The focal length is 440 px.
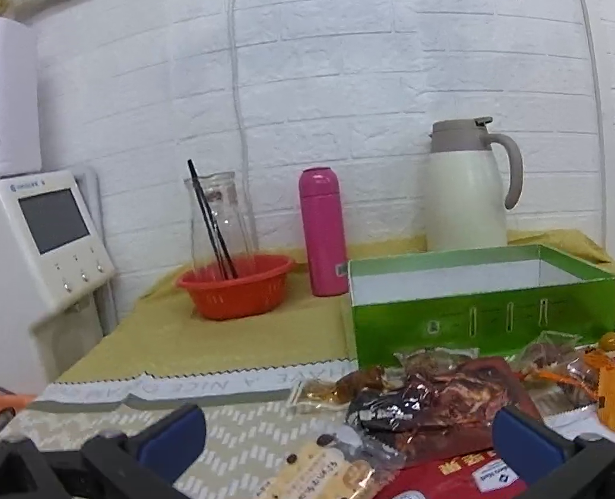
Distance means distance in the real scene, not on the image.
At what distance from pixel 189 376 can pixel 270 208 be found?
0.386 m

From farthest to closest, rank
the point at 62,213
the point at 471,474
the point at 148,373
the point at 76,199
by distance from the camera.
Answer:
the point at 76,199
the point at 62,213
the point at 148,373
the point at 471,474

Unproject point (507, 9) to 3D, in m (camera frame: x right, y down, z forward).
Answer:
(0.354, -0.463, 0.678)

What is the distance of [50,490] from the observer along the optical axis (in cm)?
6.1

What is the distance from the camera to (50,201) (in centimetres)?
65.6

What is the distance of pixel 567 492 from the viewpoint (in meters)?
0.060

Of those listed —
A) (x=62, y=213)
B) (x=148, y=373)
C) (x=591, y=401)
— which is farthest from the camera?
(x=62, y=213)

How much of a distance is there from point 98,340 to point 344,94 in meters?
0.640

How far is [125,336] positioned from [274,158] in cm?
38.2

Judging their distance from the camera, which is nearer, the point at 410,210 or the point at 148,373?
the point at 148,373

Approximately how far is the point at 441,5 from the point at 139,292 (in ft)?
2.534

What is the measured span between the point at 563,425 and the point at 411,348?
0.174 metres

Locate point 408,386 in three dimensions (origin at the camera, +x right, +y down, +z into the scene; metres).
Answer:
(0.072, 0.098, 0.300)

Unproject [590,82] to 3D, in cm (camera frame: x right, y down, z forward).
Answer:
(53.4, -34.5, 68.9)

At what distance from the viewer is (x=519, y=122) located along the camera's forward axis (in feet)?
2.355

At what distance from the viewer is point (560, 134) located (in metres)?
0.714

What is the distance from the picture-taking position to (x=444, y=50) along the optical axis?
0.704m

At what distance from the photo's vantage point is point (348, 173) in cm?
75.4

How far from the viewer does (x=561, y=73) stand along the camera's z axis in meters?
0.693

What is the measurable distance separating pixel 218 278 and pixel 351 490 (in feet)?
1.611

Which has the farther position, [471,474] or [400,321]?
[400,321]

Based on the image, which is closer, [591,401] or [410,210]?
[591,401]

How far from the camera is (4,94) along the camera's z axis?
0.570 m
